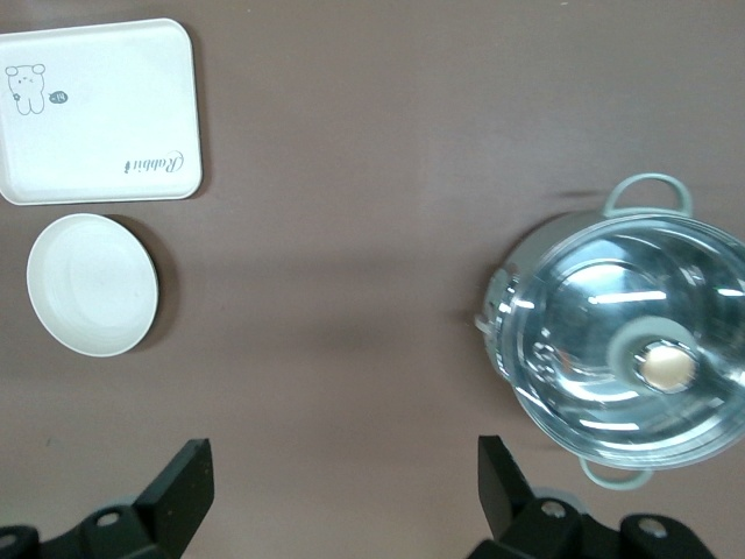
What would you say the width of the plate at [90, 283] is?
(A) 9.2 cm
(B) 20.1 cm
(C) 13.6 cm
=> B
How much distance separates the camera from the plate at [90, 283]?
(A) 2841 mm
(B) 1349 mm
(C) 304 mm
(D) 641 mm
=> D
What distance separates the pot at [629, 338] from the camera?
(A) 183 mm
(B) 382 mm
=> B
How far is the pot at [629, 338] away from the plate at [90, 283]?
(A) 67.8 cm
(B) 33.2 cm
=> A
